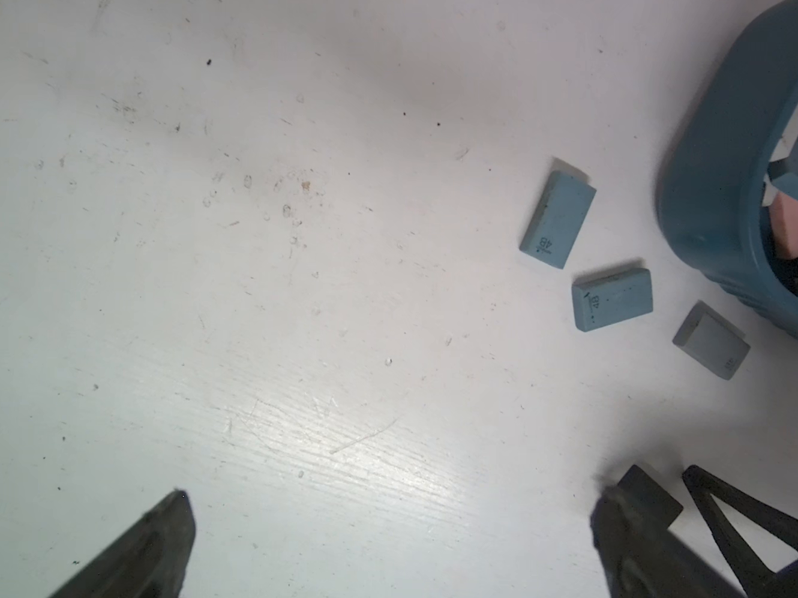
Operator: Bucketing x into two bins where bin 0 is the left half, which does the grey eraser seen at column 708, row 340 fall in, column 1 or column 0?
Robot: column 1
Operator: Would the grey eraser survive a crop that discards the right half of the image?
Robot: no
